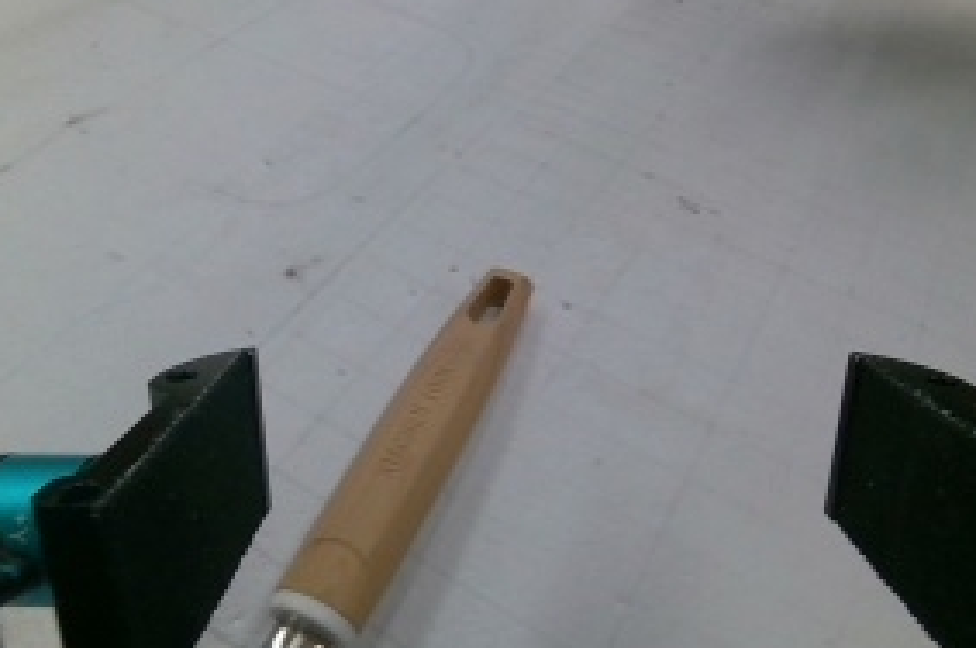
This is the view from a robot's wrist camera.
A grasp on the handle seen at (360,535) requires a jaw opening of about 2 centimetres.
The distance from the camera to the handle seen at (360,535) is 17 centimetres.
